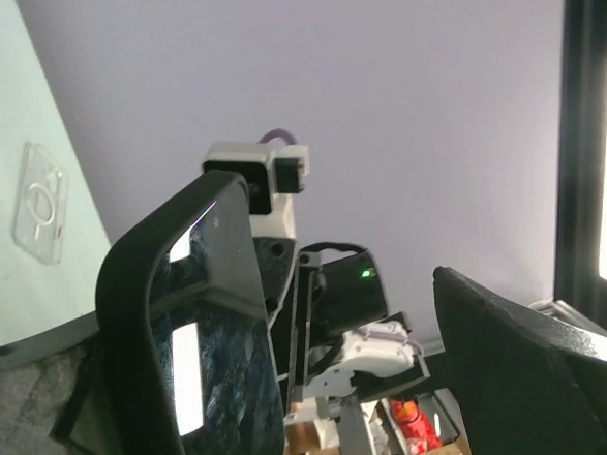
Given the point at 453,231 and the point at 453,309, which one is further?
the point at 453,231

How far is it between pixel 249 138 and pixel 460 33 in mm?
443

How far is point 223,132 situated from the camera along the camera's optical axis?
74.0 cm

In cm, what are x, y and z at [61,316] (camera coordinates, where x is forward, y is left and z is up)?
(50.4, 29.7, -11.0)

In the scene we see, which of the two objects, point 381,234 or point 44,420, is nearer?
point 44,420

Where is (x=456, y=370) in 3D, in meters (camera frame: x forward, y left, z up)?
(0.121, -0.046, -0.043)

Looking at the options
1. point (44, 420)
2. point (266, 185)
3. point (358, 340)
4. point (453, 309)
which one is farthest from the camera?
point (358, 340)

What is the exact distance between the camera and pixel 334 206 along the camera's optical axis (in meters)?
0.82

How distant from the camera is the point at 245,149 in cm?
24.9

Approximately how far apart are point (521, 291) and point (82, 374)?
106.4 cm

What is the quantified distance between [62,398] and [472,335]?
3.76 inches

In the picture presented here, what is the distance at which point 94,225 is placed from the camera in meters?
0.65

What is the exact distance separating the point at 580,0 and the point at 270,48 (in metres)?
2.17

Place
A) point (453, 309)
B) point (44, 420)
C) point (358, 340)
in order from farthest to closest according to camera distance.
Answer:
1. point (358, 340)
2. point (453, 309)
3. point (44, 420)

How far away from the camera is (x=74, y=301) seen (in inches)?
21.45

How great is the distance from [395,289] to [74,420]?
867 mm

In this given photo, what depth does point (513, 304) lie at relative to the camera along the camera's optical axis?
0.10 m

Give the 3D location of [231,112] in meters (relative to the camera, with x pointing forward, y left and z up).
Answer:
(0.731, 0.131, 0.209)

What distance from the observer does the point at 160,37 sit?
67.6 cm

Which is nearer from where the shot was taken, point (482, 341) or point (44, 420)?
point (44, 420)

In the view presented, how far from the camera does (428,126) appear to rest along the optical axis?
0.79 metres

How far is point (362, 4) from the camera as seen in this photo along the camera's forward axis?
2.303ft

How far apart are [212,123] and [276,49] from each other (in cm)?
17.4
